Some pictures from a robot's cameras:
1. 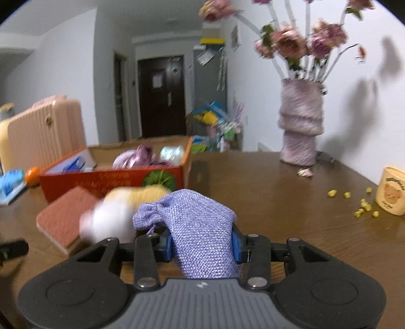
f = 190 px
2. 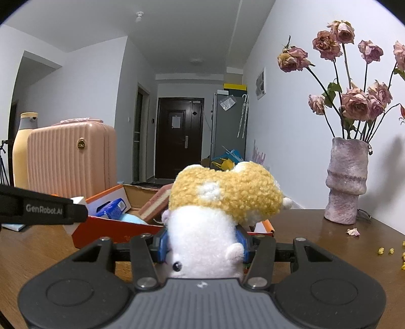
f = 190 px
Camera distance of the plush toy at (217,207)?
0.13 m.
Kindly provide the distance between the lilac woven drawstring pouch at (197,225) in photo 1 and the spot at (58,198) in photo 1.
roughly 0.36 m
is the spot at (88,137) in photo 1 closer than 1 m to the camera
no
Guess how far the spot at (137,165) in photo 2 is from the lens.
Close to 3.84 m.
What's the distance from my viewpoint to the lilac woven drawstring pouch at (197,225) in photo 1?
Looks like 0.12 m.
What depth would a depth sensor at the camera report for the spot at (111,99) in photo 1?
The depth is 2.84 m.
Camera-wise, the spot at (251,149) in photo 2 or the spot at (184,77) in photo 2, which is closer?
That would be the spot at (251,149) in photo 2.
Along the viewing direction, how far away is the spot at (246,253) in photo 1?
I'd say 0.09 m.
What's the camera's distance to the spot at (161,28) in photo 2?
The camera is 2.05 m from the spot at (161,28) in photo 2.
